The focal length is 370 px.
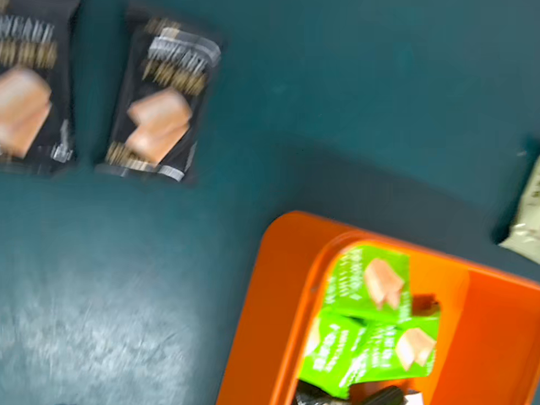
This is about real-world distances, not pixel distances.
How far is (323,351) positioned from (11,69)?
8.20 inches

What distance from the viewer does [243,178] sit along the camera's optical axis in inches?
8.21

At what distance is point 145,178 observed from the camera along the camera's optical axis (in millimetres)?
173

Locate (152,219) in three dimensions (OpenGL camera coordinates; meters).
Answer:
(-0.063, -0.009, -0.187)

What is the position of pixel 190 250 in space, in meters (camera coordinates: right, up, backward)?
(-0.045, -0.025, -0.199)

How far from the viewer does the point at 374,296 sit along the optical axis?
23.0 cm

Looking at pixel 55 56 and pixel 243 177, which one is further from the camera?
pixel 243 177

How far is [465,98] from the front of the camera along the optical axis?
0.277 meters

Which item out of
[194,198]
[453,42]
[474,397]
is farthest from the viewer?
[474,397]

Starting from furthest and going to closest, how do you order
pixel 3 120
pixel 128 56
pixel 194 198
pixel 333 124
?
pixel 333 124 > pixel 194 198 > pixel 128 56 > pixel 3 120

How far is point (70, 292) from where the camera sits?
17.1 centimetres

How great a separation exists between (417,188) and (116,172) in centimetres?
19.5

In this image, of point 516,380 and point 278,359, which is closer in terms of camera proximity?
point 278,359

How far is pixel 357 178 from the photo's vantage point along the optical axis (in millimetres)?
245

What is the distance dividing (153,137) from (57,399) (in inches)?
5.50

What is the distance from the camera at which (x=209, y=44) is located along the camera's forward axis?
0.577 ft

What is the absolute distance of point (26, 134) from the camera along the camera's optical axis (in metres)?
0.139

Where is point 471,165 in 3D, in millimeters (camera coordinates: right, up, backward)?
(132, 22, -289)

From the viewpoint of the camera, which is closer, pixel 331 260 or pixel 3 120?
pixel 3 120

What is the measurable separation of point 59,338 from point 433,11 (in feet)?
0.914

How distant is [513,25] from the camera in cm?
28.6

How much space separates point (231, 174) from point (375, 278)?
103 millimetres

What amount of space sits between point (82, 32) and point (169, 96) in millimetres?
48
